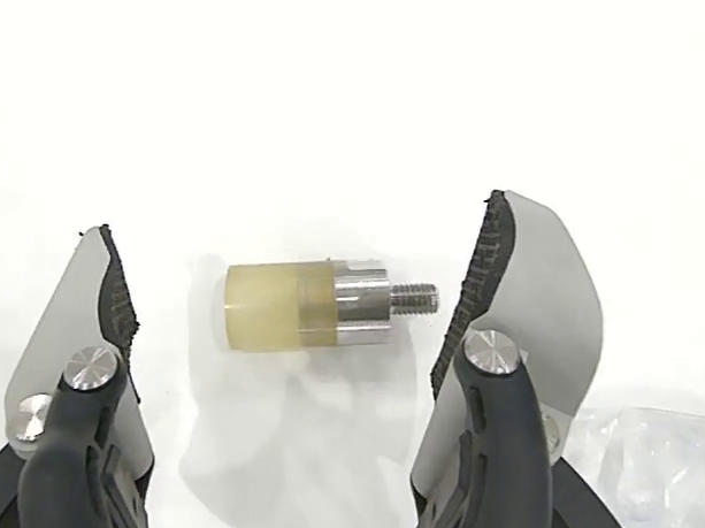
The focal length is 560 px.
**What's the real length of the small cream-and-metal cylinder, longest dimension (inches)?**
2.4 inches

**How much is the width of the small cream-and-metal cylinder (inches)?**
0.9 inches

